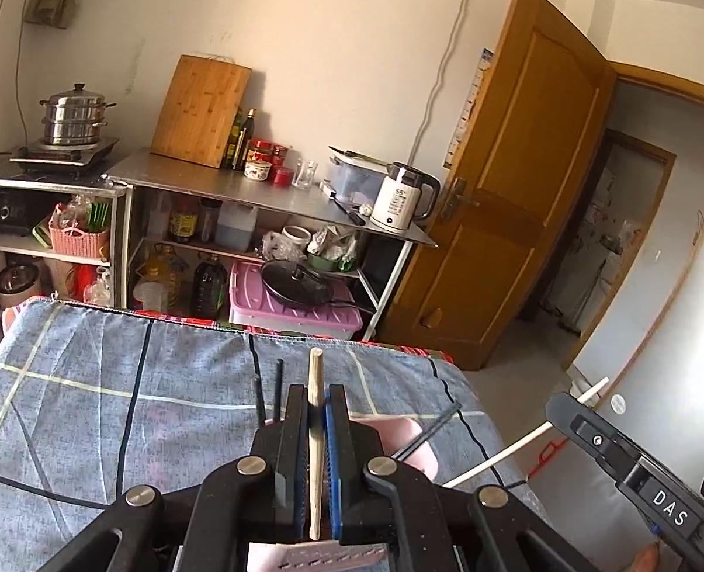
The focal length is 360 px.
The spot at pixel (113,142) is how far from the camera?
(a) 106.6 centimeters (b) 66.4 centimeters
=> a
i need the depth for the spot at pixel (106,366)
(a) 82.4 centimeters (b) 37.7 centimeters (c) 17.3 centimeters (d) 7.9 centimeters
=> b
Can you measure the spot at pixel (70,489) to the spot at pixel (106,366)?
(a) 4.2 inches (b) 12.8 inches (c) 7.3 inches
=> c
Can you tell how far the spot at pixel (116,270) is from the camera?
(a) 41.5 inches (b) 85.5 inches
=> a
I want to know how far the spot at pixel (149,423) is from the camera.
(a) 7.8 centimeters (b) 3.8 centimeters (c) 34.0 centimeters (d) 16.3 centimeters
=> c
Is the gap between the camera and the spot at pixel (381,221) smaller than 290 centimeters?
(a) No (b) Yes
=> b
